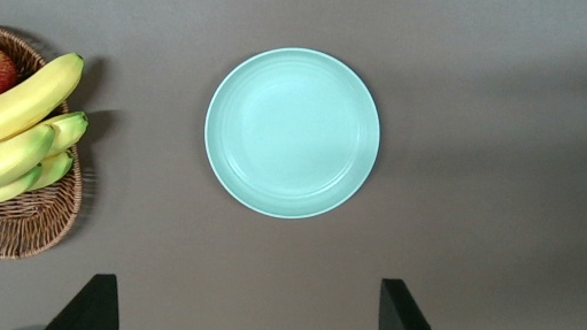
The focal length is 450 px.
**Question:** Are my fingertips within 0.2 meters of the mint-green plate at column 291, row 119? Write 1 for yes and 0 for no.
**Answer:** 0

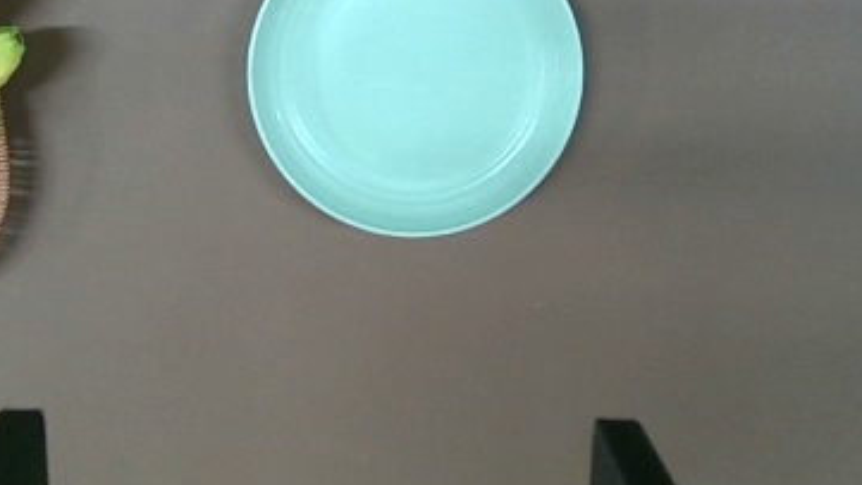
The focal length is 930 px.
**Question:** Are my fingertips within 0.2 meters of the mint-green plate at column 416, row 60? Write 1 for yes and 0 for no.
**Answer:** 0

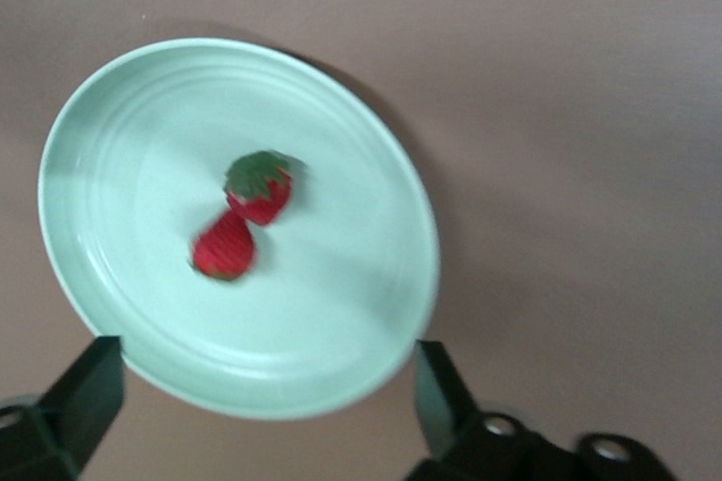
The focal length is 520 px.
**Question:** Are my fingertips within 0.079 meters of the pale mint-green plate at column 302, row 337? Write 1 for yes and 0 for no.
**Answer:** 0

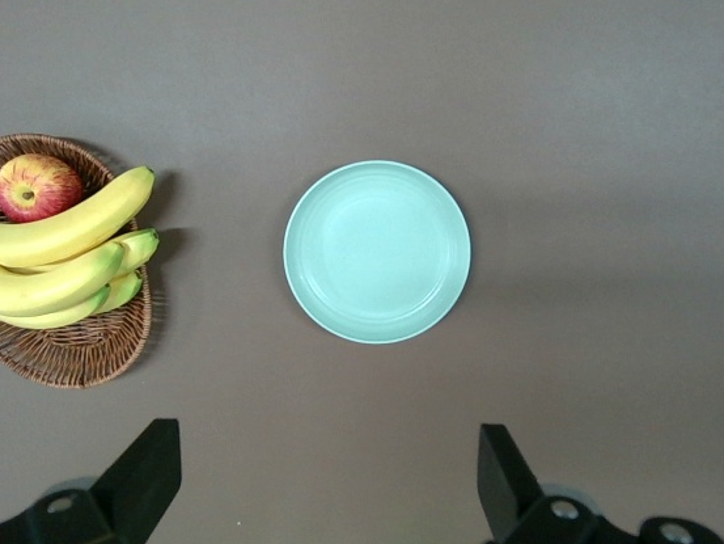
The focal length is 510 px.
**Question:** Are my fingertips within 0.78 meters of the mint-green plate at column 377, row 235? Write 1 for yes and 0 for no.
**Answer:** 1

